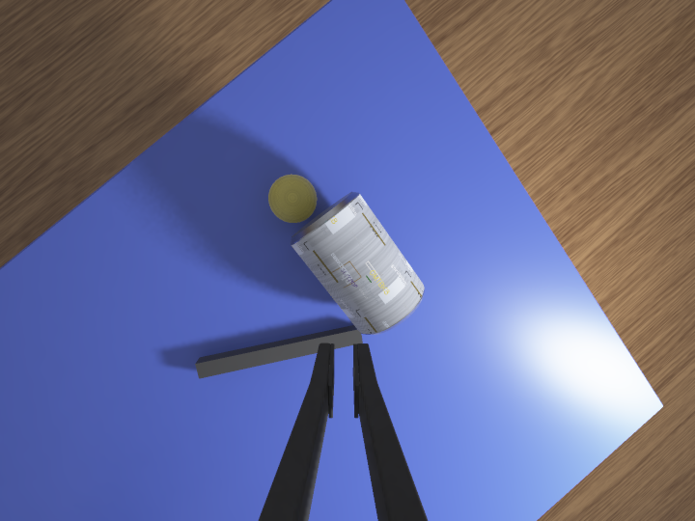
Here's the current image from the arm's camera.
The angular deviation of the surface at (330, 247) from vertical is 71°.
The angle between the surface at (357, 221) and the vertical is 61°.
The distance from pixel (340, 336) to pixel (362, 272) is 0.097 m.
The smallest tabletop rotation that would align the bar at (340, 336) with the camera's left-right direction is 9°.
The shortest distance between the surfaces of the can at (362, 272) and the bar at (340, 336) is 0.011 m.
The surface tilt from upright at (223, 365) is 90°.
